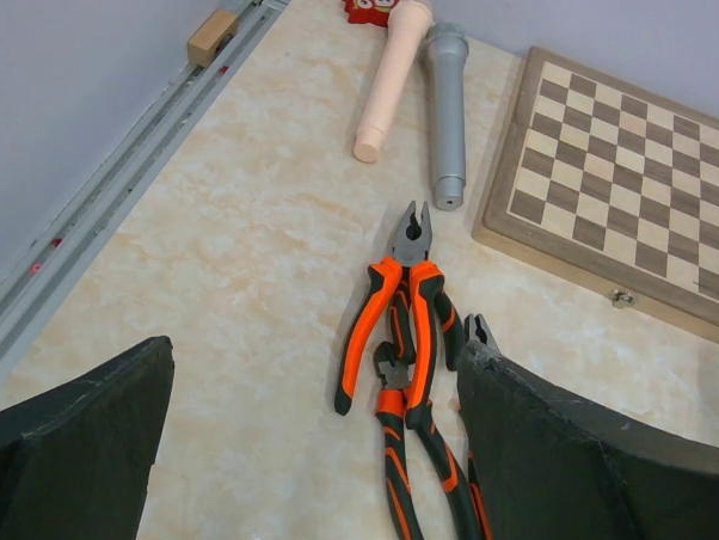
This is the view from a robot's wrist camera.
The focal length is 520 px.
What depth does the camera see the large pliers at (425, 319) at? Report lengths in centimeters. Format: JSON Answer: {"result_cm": 38.7}
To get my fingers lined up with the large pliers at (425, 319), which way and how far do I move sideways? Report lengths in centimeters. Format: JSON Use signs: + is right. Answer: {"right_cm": 8.6}
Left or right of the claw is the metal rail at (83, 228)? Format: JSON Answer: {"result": "left"}
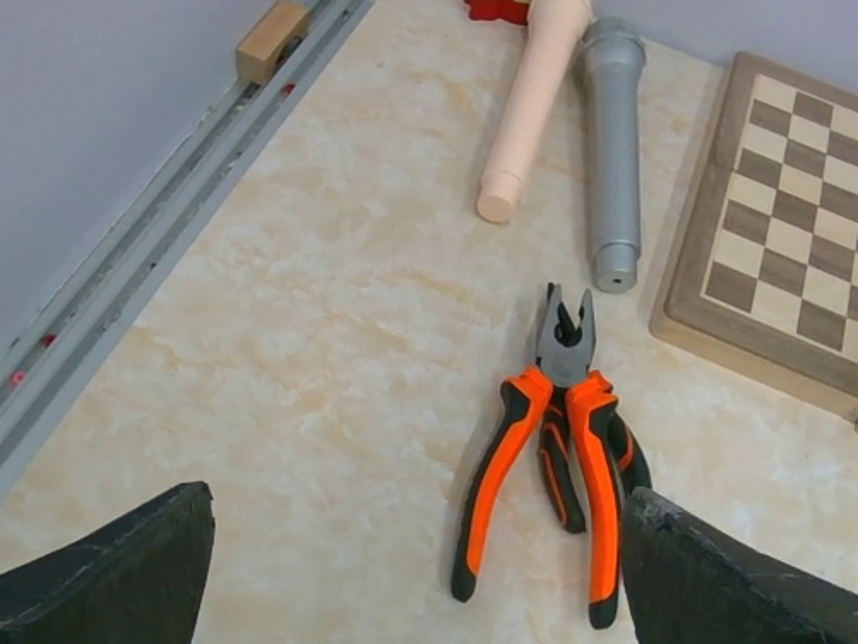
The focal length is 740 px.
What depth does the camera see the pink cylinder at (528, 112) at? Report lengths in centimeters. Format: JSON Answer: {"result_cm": 51.3}
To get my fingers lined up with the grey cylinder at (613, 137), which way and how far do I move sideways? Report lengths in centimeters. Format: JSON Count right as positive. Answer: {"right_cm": 14.1}
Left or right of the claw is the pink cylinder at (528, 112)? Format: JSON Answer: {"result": "right"}
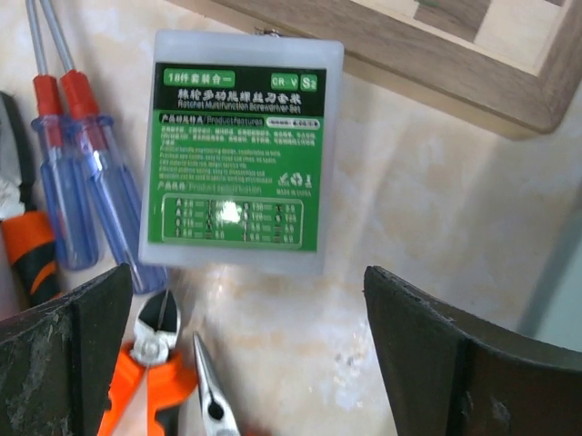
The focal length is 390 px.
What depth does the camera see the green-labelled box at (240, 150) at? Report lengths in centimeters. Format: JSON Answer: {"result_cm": 17.2}
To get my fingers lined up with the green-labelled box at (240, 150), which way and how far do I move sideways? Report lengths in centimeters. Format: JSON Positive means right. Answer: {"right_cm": -0.3}
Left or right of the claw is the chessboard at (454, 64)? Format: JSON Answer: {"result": "right"}
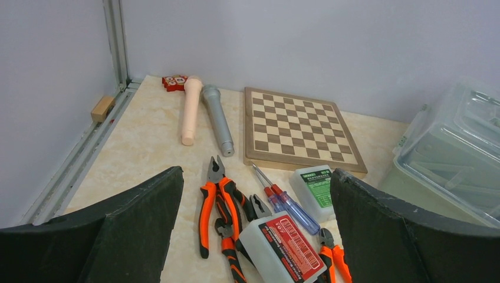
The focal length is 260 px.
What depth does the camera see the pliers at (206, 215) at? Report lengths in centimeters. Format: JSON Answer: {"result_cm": 42.1}
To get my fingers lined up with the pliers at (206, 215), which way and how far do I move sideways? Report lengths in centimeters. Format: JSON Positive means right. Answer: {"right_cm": -8.0}
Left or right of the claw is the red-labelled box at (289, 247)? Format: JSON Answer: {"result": "right"}
